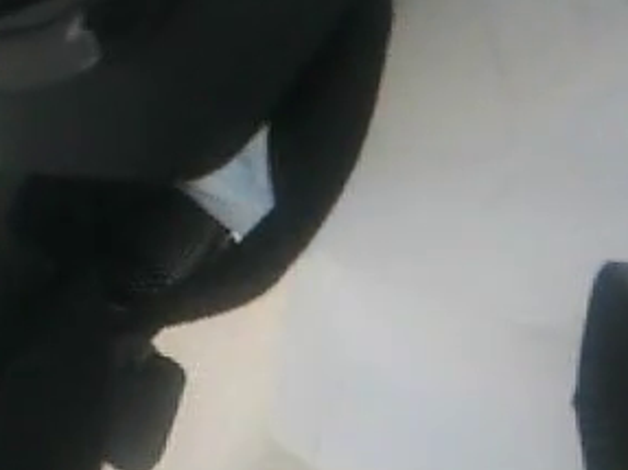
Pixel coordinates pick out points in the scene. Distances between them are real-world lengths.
[request] If I drew a straight line from the point at (130, 20) to the point at (622, 40), how long would it be?
[reply] 7.2 cm
[request] Give me the depth of the point at (130, 20).
[reply] 10.5 cm
[request] What depth does the camera see the point at (62, 361) at?
[reply] 10.3 cm
[request] checking depth order, the point at (622, 40) or the point at (261, 331) nearer the camera?
[reply] the point at (622, 40)
[request] Looking at this photo, what's the depth of the point at (594, 401)?
[reply] 11.7 cm
